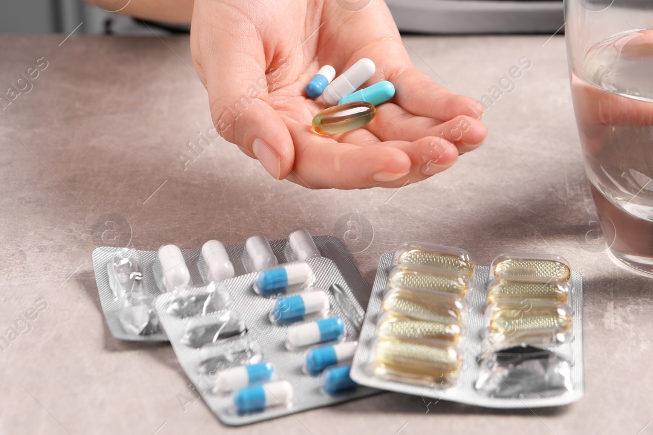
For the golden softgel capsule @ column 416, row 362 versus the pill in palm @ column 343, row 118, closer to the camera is the golden softgel capsule.
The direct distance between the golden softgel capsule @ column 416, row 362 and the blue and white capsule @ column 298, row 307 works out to 44 mm.
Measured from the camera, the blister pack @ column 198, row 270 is 340 mm away.
